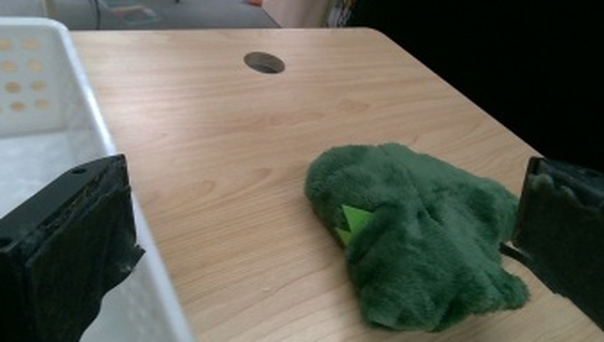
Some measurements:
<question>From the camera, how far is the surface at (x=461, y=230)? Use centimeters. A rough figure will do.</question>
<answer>25 centimeters</answer>
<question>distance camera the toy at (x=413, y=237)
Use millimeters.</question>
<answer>240 millimeters</answer>
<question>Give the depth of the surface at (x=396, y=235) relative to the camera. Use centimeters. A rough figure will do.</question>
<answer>24 centimeters</answer>
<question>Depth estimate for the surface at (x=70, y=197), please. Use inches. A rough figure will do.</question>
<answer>3 inches</answer>
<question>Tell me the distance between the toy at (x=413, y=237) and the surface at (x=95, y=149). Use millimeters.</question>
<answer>188 millimeters</answer>
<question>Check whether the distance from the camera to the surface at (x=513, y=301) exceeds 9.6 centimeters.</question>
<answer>yes</answer>
